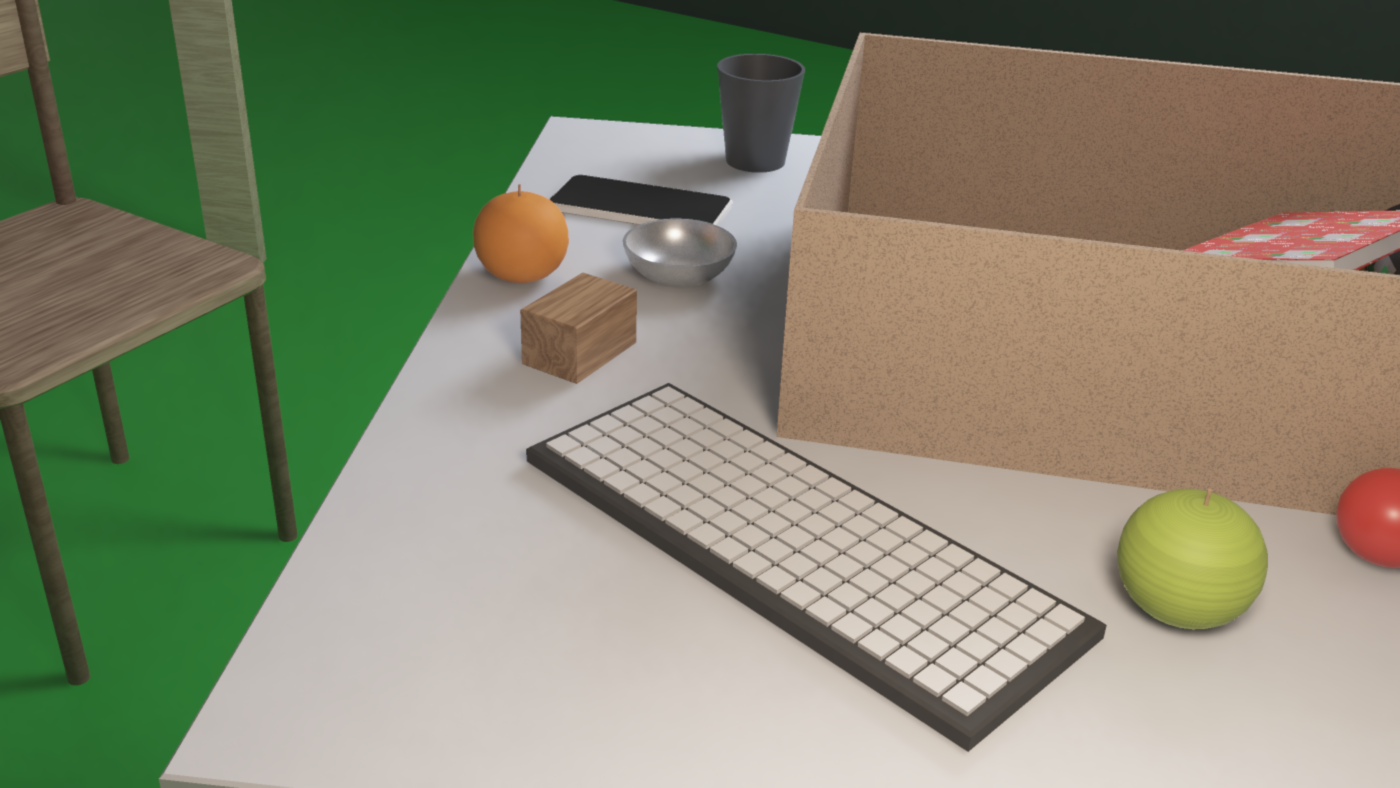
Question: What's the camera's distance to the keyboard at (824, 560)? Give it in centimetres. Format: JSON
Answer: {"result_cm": 82.4}

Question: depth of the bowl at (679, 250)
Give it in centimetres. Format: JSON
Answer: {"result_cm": 120.4}

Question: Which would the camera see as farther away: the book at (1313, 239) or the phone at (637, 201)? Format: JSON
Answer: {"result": "phone"}

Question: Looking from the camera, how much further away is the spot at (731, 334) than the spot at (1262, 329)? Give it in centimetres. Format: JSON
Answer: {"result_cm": 23.6}

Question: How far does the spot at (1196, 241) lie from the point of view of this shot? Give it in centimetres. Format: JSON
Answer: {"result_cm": 124.8}

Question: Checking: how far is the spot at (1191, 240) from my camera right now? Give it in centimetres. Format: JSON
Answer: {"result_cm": 124.9}

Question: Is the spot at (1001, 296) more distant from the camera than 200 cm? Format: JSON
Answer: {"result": false}

